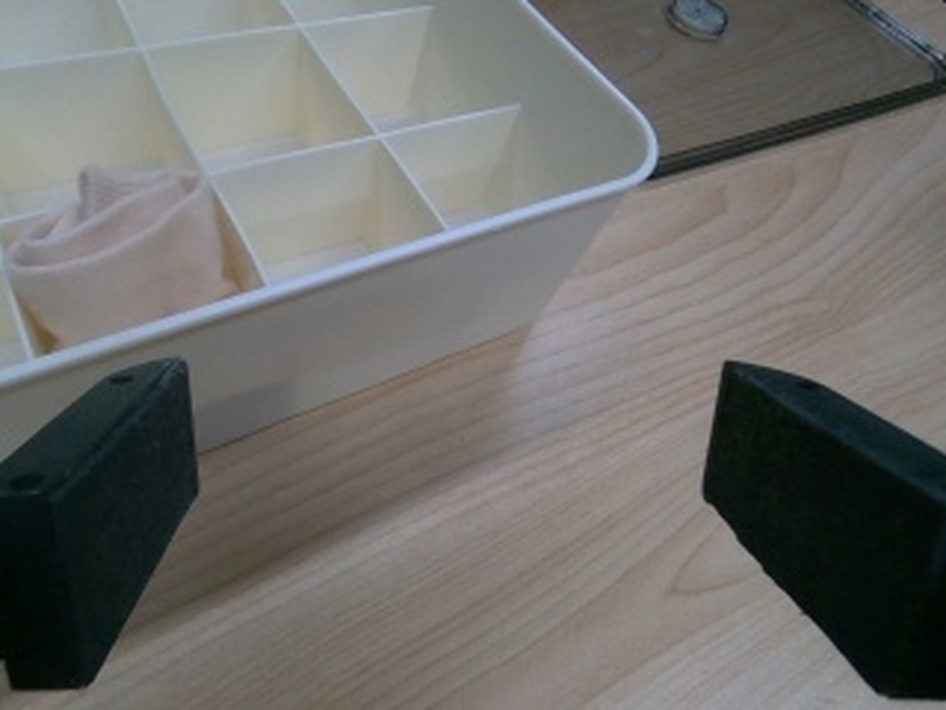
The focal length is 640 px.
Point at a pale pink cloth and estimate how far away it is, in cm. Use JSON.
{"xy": [113, 264], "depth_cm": 15.1}
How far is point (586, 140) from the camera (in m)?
0.20
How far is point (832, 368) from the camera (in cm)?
25.3
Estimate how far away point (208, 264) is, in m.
0.17
